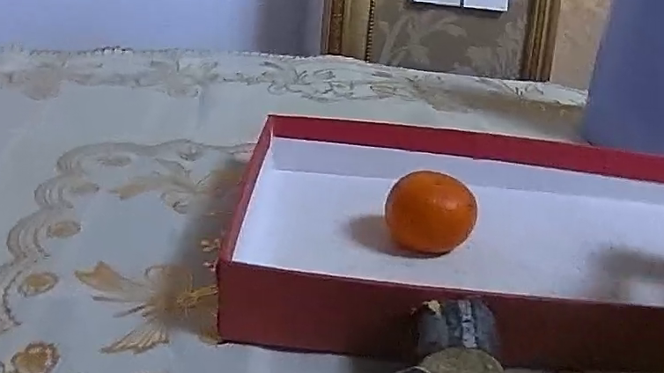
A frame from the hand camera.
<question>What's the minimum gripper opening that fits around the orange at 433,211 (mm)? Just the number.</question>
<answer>44</answer>
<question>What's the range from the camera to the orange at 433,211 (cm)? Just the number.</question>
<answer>30.1</answer>
